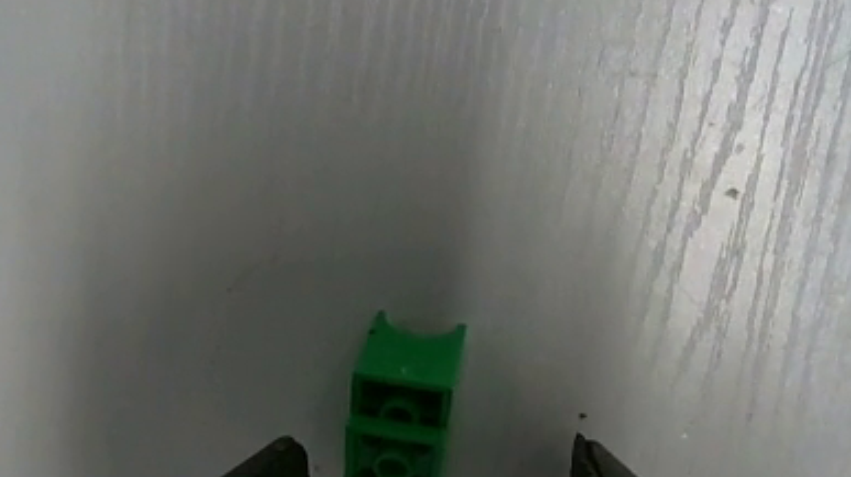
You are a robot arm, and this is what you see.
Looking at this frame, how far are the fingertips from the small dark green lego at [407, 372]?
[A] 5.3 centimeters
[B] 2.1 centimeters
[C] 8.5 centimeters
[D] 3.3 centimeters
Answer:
B
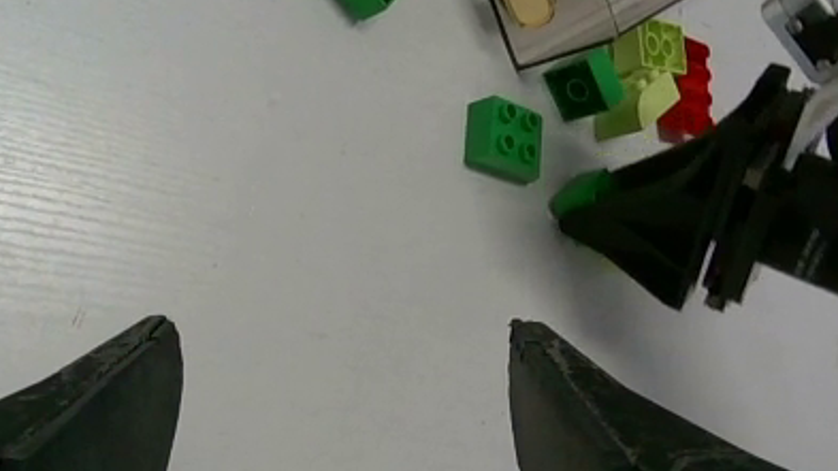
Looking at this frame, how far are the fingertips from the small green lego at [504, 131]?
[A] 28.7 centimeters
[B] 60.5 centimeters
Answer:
A
